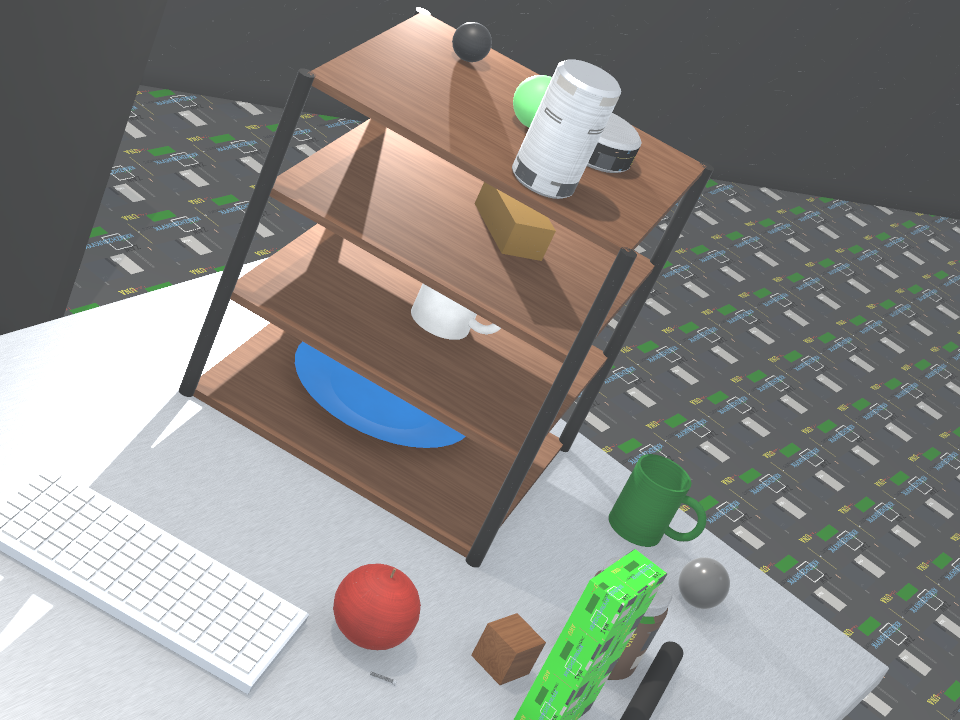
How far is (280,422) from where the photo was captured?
6.684 ft

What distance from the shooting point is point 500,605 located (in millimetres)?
1937

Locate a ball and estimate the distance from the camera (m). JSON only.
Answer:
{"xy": [704, 583], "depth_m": 2.037}

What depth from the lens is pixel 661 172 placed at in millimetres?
1980

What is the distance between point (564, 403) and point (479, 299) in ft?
0.71

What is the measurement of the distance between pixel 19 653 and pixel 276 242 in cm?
258.0

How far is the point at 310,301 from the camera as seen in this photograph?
2.01 meters

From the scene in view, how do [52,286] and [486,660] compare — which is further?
[52,286]

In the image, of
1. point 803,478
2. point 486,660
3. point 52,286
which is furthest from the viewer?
point 803,478

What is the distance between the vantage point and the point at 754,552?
12.644ft

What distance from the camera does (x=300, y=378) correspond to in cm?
209.4

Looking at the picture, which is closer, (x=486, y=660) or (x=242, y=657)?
(x=242, y=657)

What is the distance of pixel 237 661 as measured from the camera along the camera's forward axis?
5.538 feet

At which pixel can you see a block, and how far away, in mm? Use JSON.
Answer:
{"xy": [514, 224], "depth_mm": 1962}

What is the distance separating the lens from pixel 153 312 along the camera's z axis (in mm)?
2137

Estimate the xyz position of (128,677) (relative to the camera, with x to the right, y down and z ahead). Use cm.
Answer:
(-30.9, 27.9, 164.3)

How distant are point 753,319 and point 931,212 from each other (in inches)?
54.88

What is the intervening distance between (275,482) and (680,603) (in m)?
0.47

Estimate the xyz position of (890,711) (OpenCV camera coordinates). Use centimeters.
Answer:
(78.5, 67.2, 357.4)
